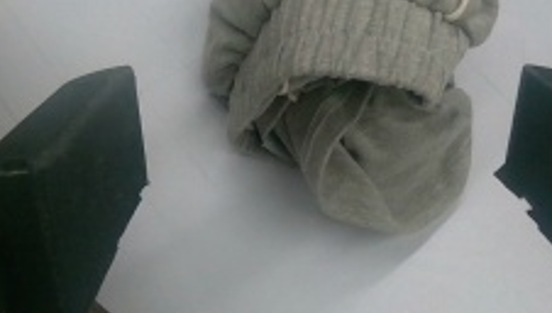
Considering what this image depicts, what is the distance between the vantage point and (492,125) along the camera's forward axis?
31.6 cm

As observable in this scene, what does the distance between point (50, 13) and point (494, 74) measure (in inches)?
10.70

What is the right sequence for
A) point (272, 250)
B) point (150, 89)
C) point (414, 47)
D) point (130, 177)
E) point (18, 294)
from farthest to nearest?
point (150, 89), point (272, 250), point (414, 47), point (130, 177), point (18, 294)

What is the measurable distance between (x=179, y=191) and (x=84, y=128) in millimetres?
190

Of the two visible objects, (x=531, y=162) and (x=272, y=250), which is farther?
(x=272, y=250)

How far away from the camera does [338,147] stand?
0.25m

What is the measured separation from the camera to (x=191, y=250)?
0.26m

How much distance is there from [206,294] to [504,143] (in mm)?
194

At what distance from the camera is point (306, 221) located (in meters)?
0.28

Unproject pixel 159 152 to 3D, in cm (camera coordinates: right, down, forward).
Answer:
(-6.0, -0.2, 28.0)

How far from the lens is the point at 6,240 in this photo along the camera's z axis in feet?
0.25

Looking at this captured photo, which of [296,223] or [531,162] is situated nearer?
[531,162]

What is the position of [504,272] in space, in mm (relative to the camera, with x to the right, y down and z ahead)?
(122, 62, 280)

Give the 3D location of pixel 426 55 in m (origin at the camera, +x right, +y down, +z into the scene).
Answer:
(0.058, -0.039, 0.199)

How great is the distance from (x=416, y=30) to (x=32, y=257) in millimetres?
167

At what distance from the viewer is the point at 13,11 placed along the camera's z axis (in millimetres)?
302

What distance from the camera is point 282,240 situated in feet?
0.89

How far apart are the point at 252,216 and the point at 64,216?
0.644ft

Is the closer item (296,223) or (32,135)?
(32,135)

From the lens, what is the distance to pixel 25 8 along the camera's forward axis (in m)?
0.30

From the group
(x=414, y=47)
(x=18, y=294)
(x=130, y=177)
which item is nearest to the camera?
(x=18, y=294)

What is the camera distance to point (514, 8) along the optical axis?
0.36 meters

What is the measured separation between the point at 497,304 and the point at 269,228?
0.12 meters
